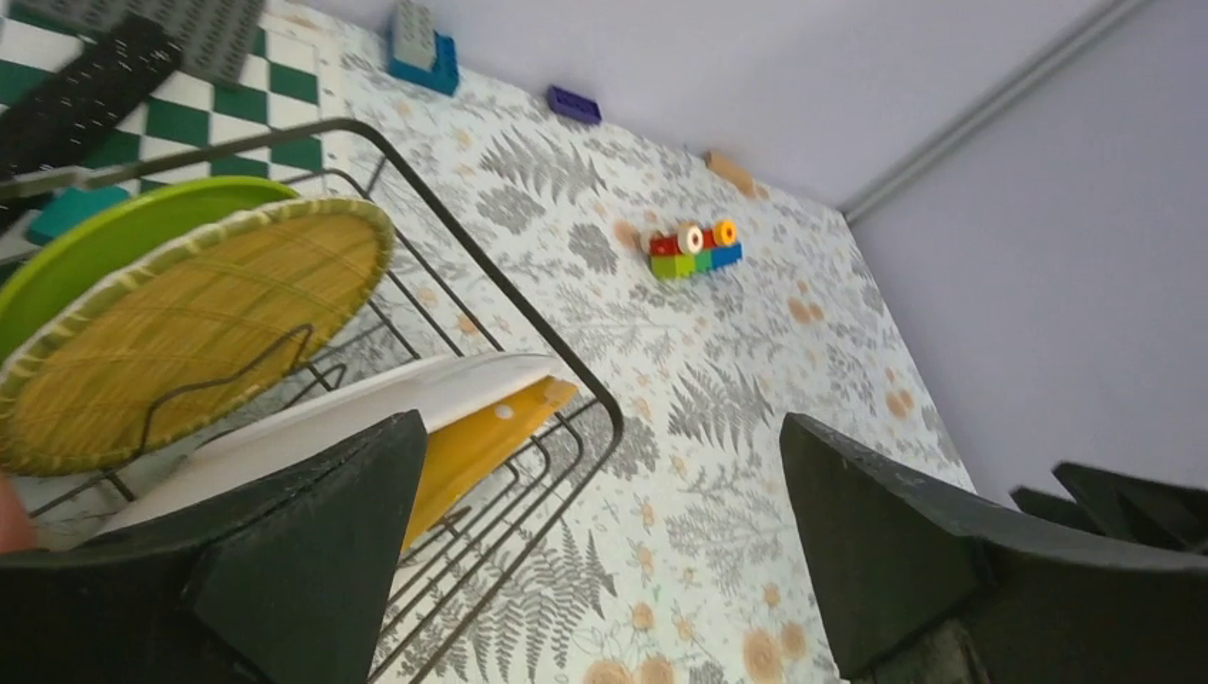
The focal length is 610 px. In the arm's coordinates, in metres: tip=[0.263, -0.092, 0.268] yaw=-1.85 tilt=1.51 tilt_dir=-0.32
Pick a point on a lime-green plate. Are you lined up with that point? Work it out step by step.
Lime-green plate: at (86, 241)
Going straight down, the gripper lands at: (336, 622)
Error right in the picture ≈ -0.143 m
Error up in the picture ≈ 0.084 m
Picture right, in the arm's axes = (cos(yaw), sin(yaw)) = (cos(-1.85), sin(-1.85)) = (-0.276, -0.961)
Picture up, in the arm's axes = (-sin(yaw), cos(yaw)) = (0.961, -0.276)
Move = error right × picture right + error up × picture up = -0.143 × (-0.276, -0.961) + 0.084 × (0.961, -0.276) = (0.120, 0.114) m
Goal = tip + move = (0.263, -0.092) + (0.120, 0.114) = (0.383, 0.022) m
Length of the move = √(0.120² + 0.114²) = 0.166 m
Lined up (within 0.02 m)? 0.166 ≥ 0.02, so no
